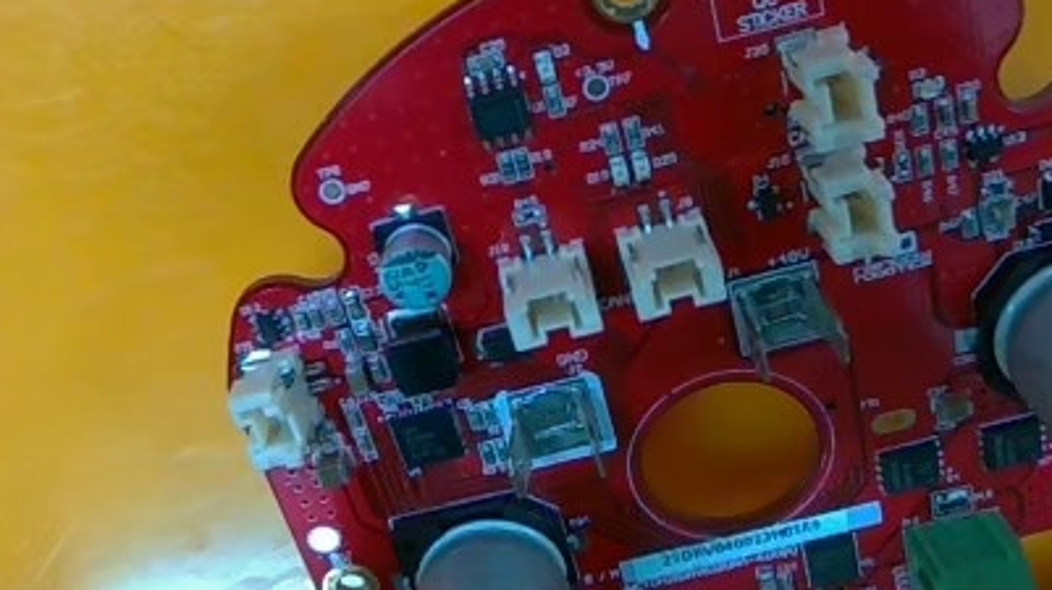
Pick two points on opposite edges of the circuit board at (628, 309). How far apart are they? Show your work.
Physical size ≈ 8.0 cm
Opposite edges: (248, 292), (974, 326)
Size in the image = √((974 − 248)² + (326 − 292)²) = 727 px
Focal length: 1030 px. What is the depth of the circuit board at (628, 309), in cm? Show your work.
Distance from the camera = focal length × physical size / size in the image = 1030 × 8.0 / 727 = 11.3 cm
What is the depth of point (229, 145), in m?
0.12
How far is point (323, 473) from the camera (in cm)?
11.6
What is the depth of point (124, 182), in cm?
11.7
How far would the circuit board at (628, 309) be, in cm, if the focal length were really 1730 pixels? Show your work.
Distance from the camera = focal length × physical size / size in the image = 1730 × 8.0 / 727 = 19.0 cm
